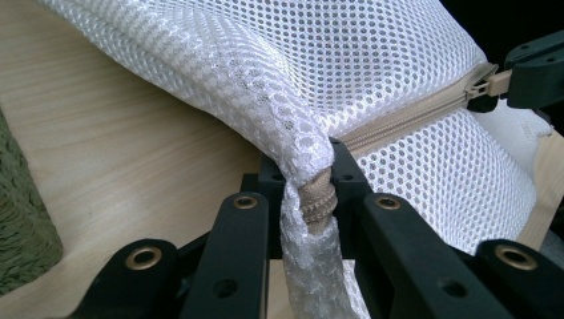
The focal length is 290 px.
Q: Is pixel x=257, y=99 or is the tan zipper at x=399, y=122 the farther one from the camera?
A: The tan zipper at x=399, y=122
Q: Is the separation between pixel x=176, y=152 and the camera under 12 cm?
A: No
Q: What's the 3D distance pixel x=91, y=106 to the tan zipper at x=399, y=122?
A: 18.6 cm
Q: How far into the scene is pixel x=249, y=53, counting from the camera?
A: 10.9 cm
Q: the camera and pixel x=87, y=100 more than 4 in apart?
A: Yes
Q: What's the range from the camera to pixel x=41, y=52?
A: 18.9 cm
